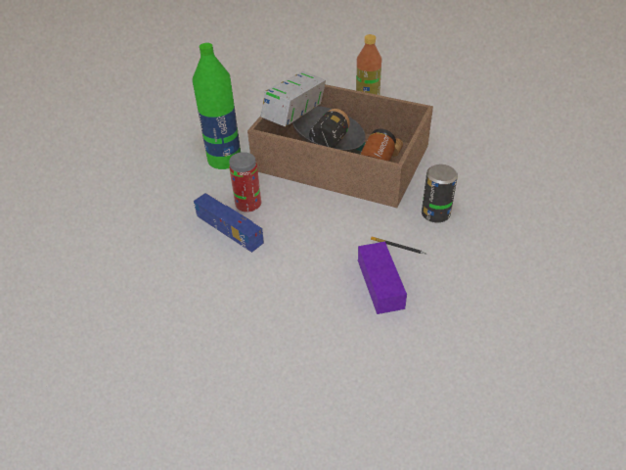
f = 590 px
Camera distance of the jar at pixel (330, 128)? 1.40 meters
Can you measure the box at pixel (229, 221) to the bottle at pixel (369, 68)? 0.61 meters
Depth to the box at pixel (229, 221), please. 1.28 meters
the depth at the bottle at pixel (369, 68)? 1.58 meters
